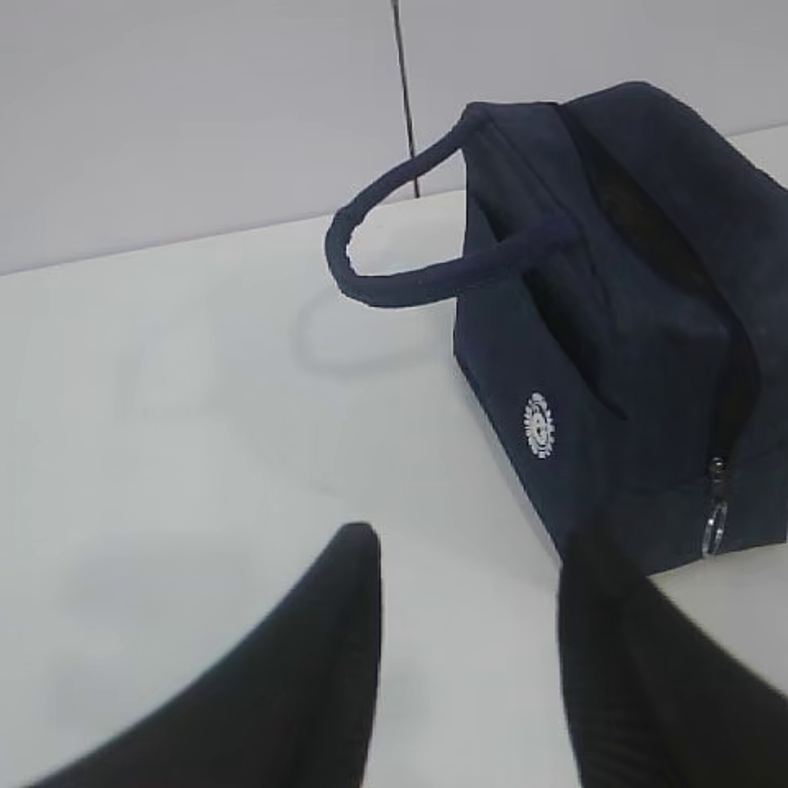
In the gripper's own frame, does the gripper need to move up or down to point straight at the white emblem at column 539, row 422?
down
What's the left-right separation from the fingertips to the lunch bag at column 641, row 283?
7.5 cm right
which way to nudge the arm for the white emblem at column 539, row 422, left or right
right
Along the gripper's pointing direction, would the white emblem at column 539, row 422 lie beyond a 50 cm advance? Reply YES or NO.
NO
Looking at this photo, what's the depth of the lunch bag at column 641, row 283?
34.2 cm
